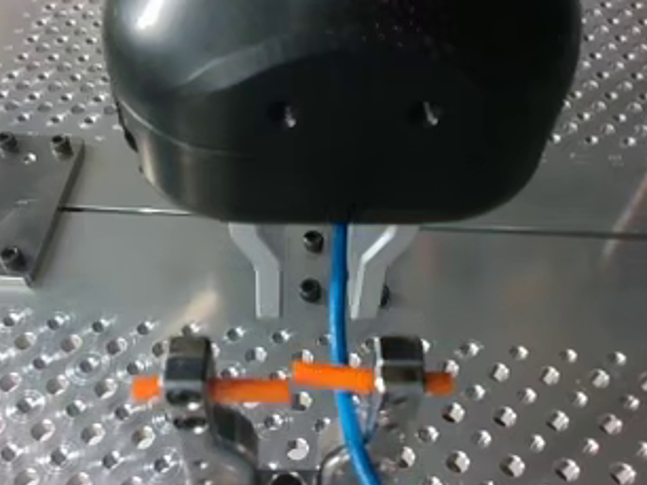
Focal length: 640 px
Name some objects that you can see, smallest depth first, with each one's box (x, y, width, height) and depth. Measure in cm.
1. black screw: [300, 277, 21, 26], 29.2 cm
2. black screw: [302, 231, 22, 23], 30.9 cm
3. black screw: [51, 136, 21, 21], 34.5 cm

